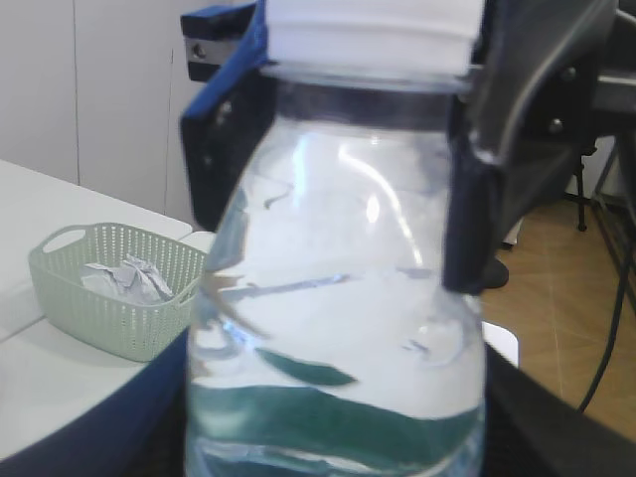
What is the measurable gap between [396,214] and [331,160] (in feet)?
0.05

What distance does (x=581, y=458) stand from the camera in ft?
0.21

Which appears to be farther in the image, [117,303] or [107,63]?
[107,63]

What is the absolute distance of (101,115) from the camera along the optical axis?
143.7 cm

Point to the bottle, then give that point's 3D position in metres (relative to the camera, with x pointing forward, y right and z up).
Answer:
(337, 327), at (0.082, 0.003, -0.018)

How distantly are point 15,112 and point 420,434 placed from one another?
1345mm

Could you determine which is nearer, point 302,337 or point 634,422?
point 302,337

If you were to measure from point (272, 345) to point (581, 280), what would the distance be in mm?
3416

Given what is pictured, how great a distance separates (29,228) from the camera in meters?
0.84

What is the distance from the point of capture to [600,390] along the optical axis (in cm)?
212.1

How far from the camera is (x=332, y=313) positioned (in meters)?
0.08

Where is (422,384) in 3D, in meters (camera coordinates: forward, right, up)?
(0.084, 0.018, -0.028)

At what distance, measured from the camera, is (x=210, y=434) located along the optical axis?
0.274 ft

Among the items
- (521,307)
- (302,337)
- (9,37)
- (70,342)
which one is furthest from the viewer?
(521,307)

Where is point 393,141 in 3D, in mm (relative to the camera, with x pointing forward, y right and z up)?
(87, 13, 14)

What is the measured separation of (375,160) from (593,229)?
4479 millimetres

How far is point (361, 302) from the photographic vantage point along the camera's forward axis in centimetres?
8.3

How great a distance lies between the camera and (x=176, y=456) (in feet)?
0.26
